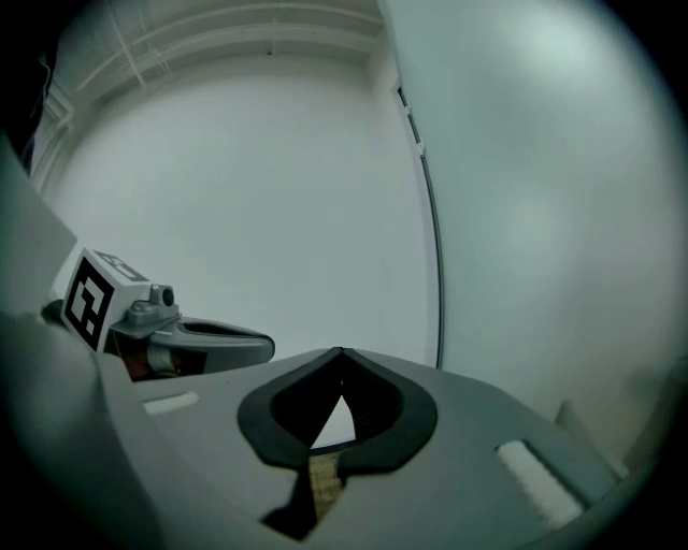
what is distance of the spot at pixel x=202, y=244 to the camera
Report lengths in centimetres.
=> It's roughly 56.9 cm from the lens.
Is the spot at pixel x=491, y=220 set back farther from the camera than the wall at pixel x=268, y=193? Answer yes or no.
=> no
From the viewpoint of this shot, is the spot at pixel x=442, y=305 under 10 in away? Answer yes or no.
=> no
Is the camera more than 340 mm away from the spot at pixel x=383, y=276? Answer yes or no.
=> yes
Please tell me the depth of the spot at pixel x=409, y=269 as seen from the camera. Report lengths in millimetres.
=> Somewhere near 728 mm.
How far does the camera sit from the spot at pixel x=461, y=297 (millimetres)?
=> It's roughly 514 mm from the lens.
